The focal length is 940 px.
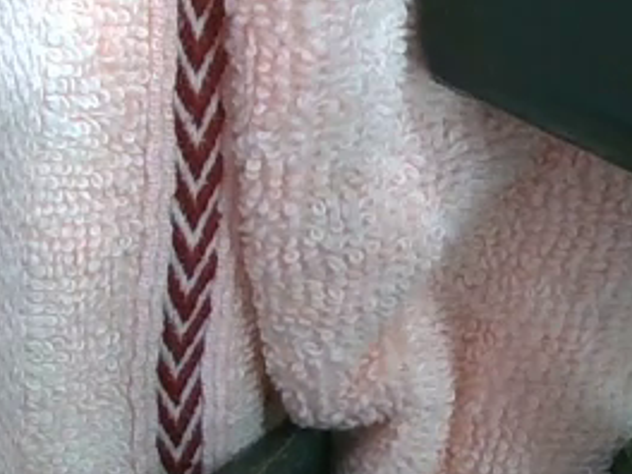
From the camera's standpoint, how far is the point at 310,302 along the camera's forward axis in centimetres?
12.8

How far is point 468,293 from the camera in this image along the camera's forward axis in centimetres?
13.3

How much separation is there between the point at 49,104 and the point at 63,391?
0.035 m

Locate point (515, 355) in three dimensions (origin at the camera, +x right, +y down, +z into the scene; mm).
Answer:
(28, 17, 130)

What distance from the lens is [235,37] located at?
0.119 m

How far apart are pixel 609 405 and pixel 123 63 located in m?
0.077

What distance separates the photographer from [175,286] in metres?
0.128

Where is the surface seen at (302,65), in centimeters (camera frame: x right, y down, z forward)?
(-0.1, -2.0, 11.7)

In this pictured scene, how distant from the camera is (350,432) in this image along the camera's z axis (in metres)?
0.139

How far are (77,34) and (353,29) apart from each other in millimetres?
32

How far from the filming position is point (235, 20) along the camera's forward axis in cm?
11.9

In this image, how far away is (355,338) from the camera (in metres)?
0.130

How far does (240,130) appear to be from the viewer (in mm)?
122

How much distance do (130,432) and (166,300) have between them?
0.018 meters

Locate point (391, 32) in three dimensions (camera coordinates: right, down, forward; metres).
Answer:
(0.010, -0.025, 0.118)

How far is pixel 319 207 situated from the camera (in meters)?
0.123

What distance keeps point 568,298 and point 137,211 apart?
57 millimetres
